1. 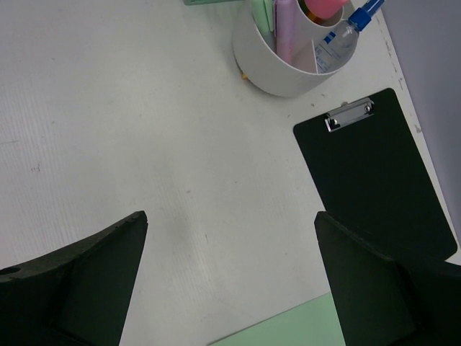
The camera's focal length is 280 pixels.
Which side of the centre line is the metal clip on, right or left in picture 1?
right
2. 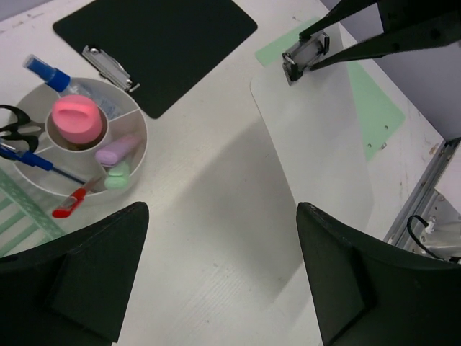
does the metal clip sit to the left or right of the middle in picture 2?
left
